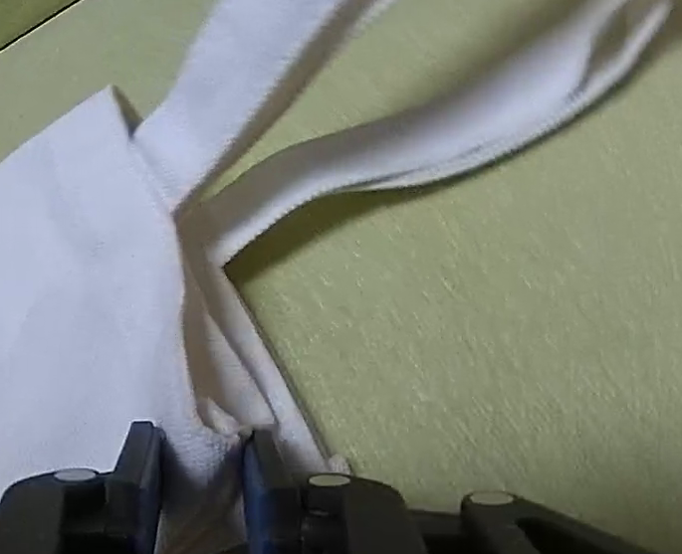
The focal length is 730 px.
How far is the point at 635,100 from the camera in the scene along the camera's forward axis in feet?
0.79

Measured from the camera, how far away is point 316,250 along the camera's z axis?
9.43 inches

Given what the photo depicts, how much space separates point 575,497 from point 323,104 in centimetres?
17.5

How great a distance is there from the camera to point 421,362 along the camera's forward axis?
0.653 feet

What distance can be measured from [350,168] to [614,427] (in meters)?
0.10

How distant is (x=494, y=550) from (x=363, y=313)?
0.443ft

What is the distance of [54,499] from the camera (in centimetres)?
8.6

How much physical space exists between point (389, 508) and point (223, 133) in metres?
0.10

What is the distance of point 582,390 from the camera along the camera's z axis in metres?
0.18

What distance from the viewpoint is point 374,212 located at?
0.24m

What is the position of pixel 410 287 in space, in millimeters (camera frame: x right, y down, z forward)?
(20, 3, 217)

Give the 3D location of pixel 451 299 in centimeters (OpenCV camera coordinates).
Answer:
(3.1, 0.6, 20.9)

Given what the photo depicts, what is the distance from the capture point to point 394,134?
0.679ft

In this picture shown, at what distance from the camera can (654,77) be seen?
247 millimetres

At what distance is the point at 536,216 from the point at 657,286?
0.04 metres

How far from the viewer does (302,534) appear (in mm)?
95

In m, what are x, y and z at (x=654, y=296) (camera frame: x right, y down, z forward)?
(0.084, 0.005, 0.191)
